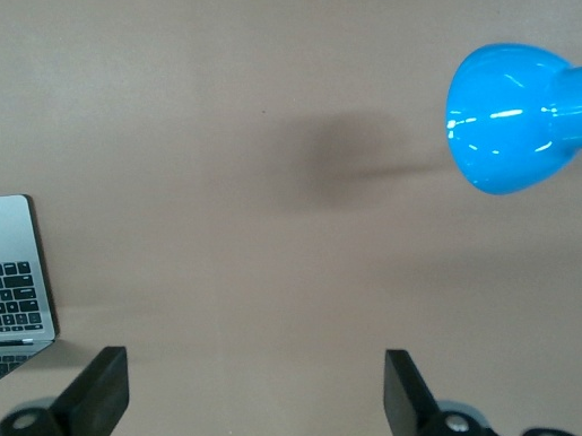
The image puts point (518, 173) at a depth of 31.4 cm.
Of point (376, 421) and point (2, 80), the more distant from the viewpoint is point (376, 421).
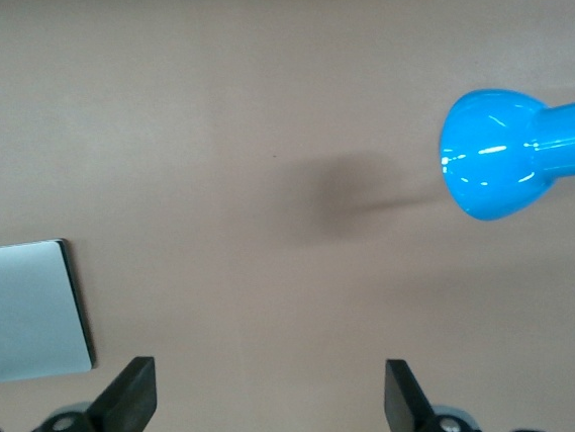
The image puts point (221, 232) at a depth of 58.3 cm.
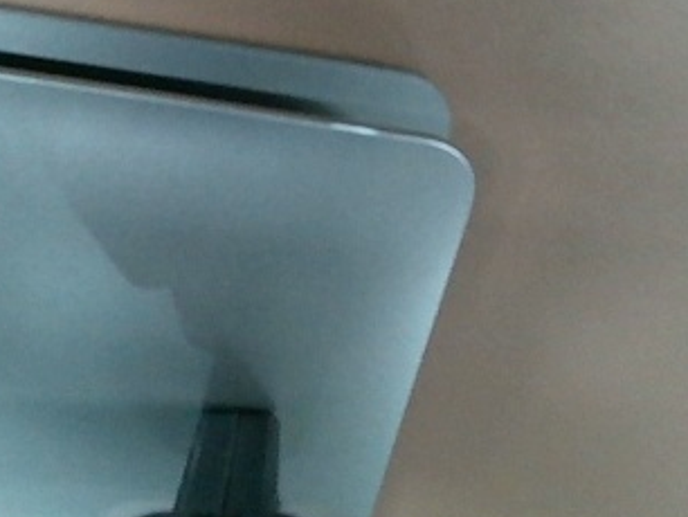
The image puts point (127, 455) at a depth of 17.9 cm.
